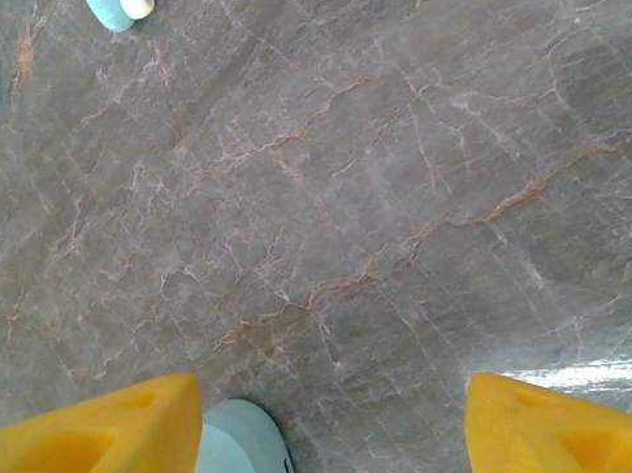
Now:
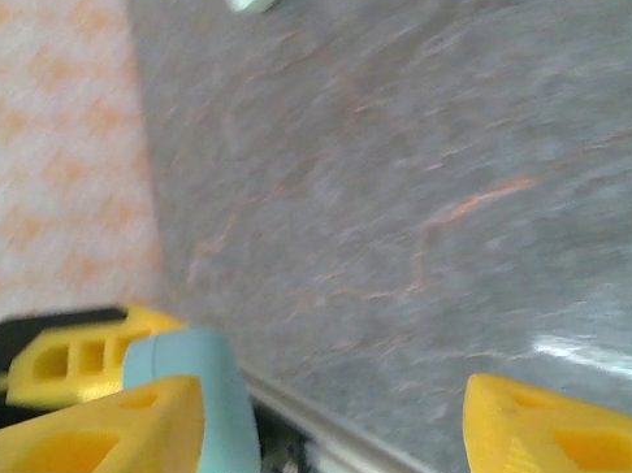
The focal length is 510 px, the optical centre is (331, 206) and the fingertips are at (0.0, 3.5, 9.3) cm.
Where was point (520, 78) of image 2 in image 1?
[144, 279]
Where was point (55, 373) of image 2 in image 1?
out of view
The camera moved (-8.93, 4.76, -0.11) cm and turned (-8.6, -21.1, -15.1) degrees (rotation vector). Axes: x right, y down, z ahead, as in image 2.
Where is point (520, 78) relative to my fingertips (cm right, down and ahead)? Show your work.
Same point in image 1: (144, 279)
Lens distortion: small
With the camera's turn undone = (144, 279) rotated by (8.6, 21.1, 15.1) degrees = (337, 176)
Parallax in x = 337 - 520 = -183 px
Pixels from centre = 337 - 331 = 6 px
Depth = (focal length · move right - pixels from centre · move ahead) / parallax = (510 · (-8.93) - 6 · (-0.11)) / (-183) = (-4554.3 - (-0.66)) / (-183) = -4553.64 / (-183) = 24.9 cm
Right of the camera = (x - centre x) · depth / focal length = (520 - 331) · 24.9 / 510 = 9.2 cm
Down from the camera = (y - centre y) · depth / focal length = (78 - 206) · 24.9 / 510 = -6.2 cm
From the fingertips = (right, down, depth) - fingertips = (9.2, -6.2, 24.9) - (0.0, 3.5, 9.3) = (9.2, -9.7, 15.6) cm
Between the fingers? no
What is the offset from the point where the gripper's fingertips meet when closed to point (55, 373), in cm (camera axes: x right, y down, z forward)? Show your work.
Same point in image 1: out of view, so can't triangulate
Depth ≈ 15.2 cm
Right of the camera = (x - centre x) · depth / focal length = (55 - 331) · 15.2 / 510 = -8.2 cm
Down from the camera = (y - centre y) · depth / focal length = (373 - 206) · 15.2 / 510 = 5.0 cm
From the fingertips = (right, down, depth) - fingertips = (-8.2, 5.0, 15.2) - (0.0, 3.5, 9.3) = (-8.2, 1.5, 5.9) cm
Between the fingers? no
